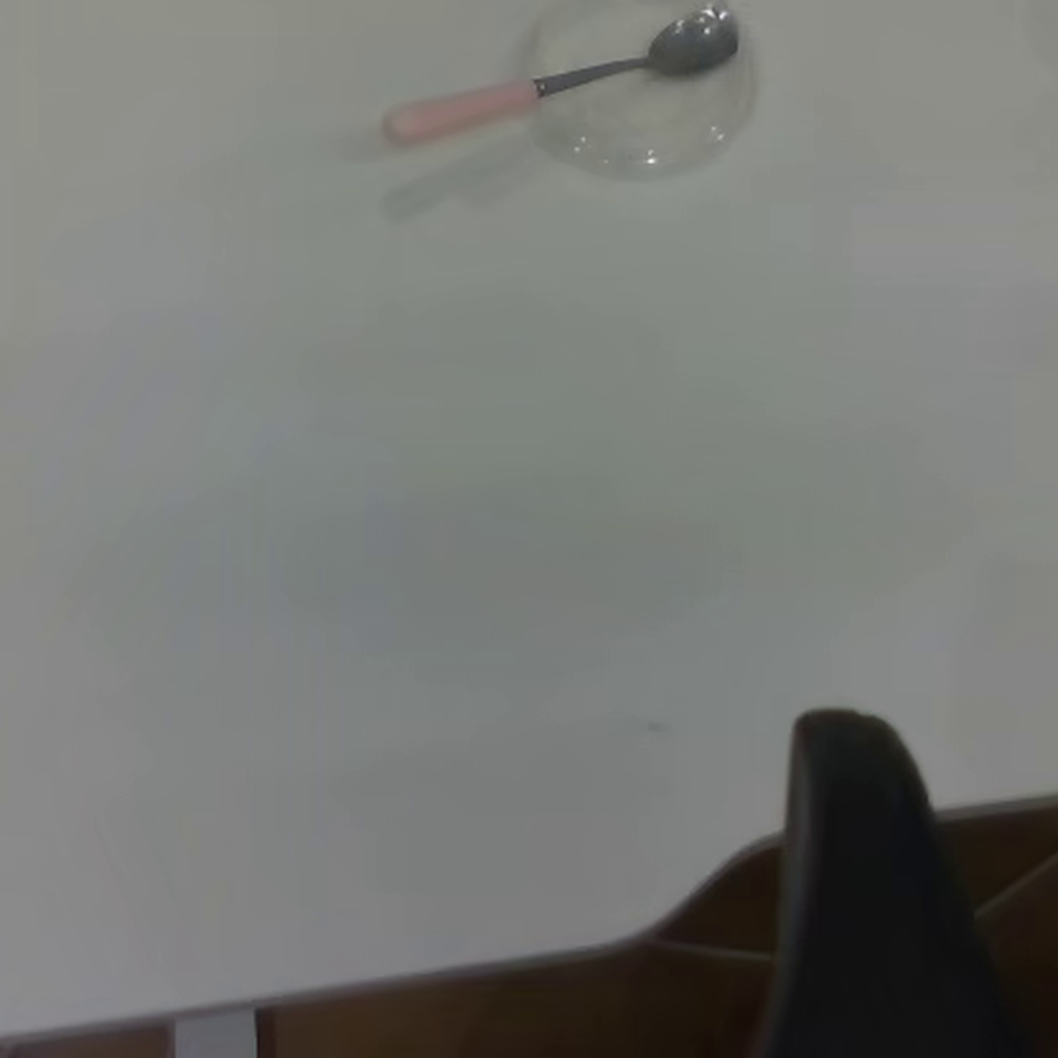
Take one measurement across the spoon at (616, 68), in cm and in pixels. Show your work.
True size ~ 13.5 cm
Opposite edges: (396, 140), (737, 29)
Size in the image = sqrt((737 - 396)**2 + (140 - 29)**2) = 359 px
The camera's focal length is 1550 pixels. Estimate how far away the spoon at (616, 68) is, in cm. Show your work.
Depth = focal length * true size / size in the image = 1550 * 13.5 / 359 = 58.3 cm
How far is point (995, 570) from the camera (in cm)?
49.3
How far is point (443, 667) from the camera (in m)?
0.48
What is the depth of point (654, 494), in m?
0.51
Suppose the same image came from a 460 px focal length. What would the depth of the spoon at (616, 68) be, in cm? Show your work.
Depth = focal length * true size / size in the image = 460 * 13.5 / 359 = 17.3 cm
